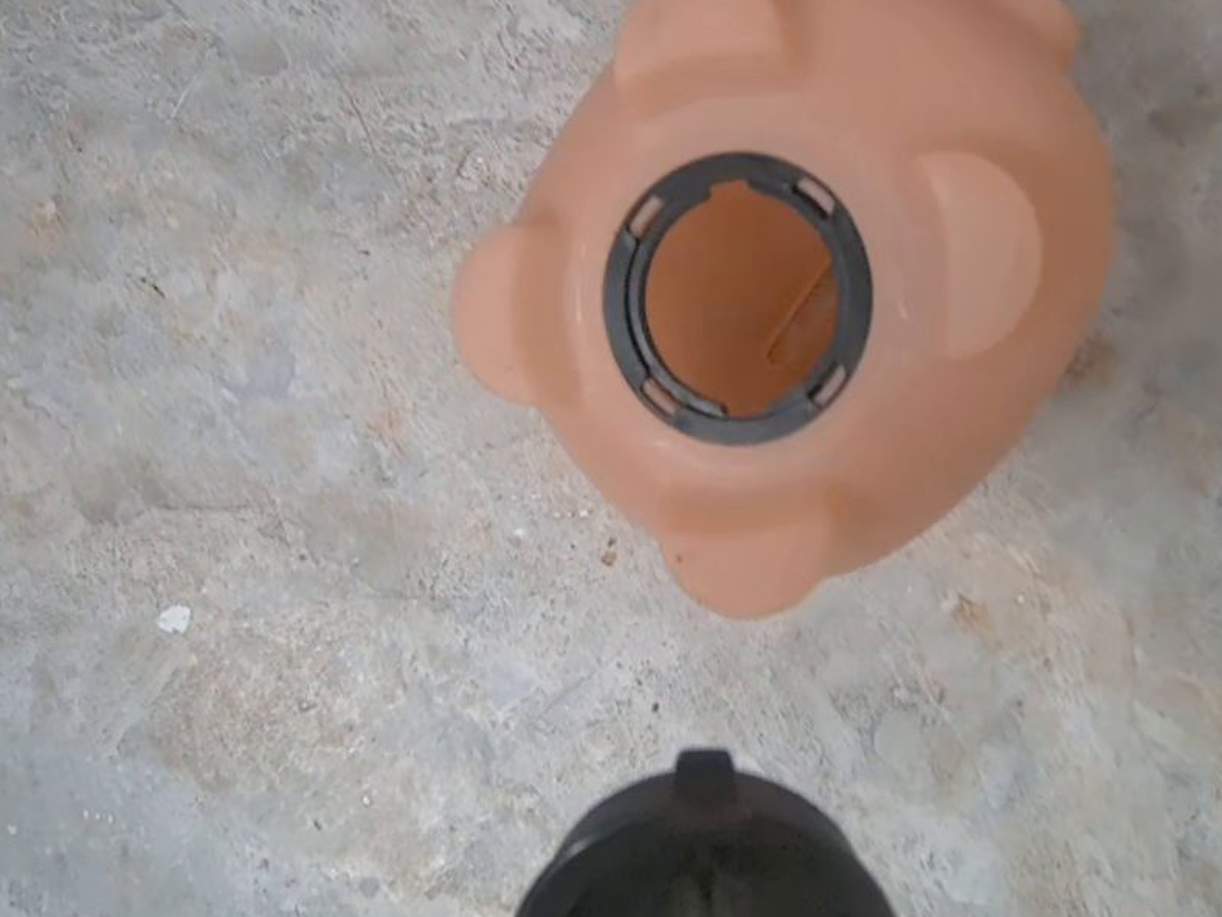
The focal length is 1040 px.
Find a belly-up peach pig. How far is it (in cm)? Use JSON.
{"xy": [1019, 231], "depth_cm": 15.3}
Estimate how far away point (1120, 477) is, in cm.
24.7
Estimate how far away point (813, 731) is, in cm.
24.8
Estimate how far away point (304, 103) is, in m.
0.291
